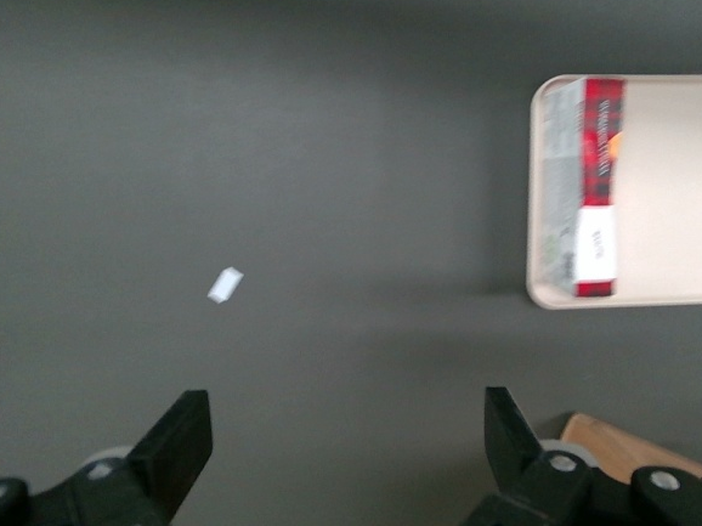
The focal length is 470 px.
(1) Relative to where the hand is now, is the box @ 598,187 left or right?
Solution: right
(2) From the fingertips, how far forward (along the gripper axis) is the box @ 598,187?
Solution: about 29.7 cm
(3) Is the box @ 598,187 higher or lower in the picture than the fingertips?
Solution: higher
